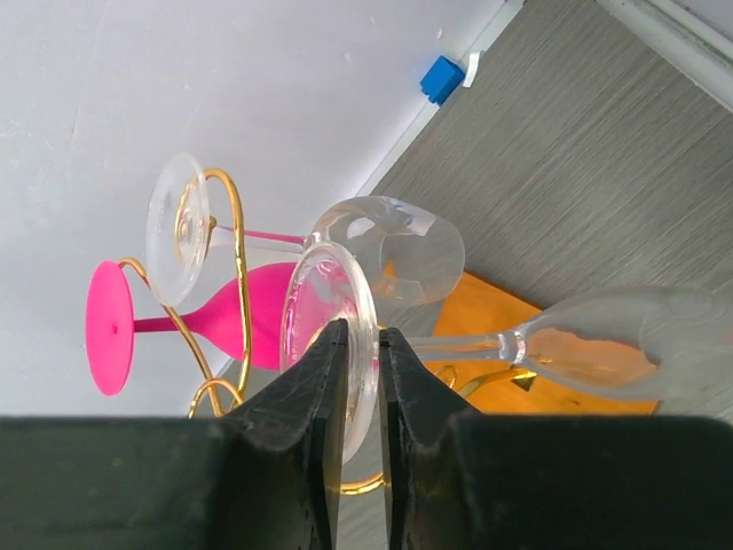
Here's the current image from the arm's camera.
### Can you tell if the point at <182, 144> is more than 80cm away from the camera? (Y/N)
N

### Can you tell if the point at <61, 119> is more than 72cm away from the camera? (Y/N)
N

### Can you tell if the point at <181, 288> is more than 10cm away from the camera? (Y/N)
Y

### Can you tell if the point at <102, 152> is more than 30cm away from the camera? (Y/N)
Y

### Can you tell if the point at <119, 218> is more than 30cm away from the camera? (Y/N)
Y

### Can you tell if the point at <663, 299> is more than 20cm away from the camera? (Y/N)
Y

